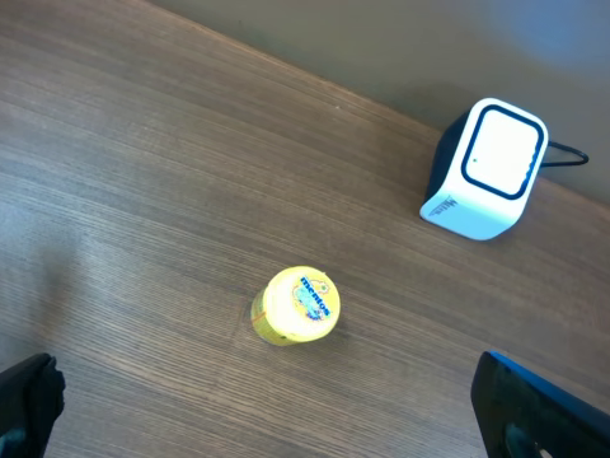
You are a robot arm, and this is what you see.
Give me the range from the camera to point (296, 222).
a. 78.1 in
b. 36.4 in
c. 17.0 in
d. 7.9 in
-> c
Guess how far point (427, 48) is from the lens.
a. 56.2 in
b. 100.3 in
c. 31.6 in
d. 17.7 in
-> d
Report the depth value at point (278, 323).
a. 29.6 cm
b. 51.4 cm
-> a
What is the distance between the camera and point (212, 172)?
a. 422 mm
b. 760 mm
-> a
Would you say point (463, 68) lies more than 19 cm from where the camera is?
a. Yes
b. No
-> a
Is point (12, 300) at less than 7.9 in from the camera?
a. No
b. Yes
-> a
